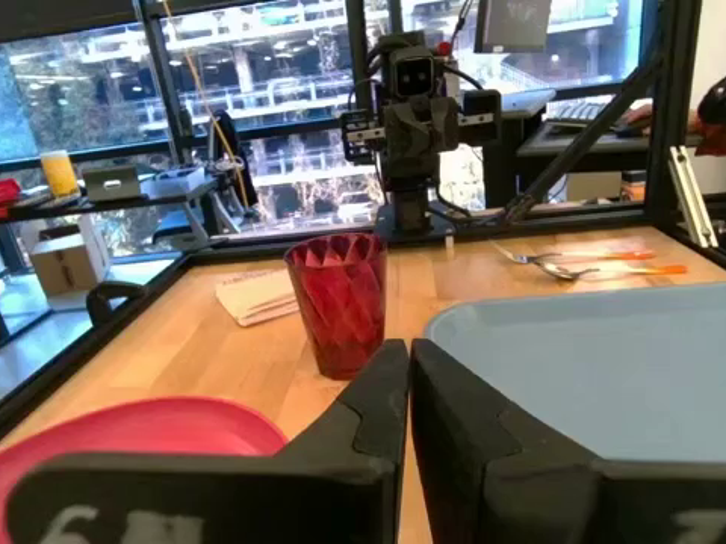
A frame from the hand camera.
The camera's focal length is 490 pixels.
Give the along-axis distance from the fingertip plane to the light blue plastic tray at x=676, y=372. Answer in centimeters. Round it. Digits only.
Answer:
26
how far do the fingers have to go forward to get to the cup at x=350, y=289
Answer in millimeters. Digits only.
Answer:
301
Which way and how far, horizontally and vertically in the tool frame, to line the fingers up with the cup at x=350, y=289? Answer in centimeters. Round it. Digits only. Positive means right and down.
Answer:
(-2, 10)
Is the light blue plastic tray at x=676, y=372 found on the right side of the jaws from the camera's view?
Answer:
Yes
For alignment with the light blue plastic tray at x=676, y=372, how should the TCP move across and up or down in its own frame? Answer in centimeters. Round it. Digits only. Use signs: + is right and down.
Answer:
(25, 16)
